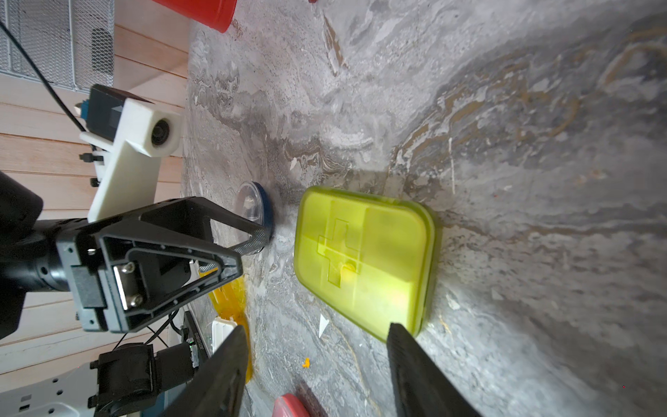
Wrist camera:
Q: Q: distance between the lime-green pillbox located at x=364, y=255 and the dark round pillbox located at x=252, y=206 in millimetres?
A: I'd say 158 mm.
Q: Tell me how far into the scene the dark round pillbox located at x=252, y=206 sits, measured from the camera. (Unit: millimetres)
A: It's roughly 252 mm from the lens.
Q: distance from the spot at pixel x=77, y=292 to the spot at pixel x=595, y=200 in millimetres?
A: Approximately 256 mm.
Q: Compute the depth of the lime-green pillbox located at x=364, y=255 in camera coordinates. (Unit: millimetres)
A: Close to 130 mm.
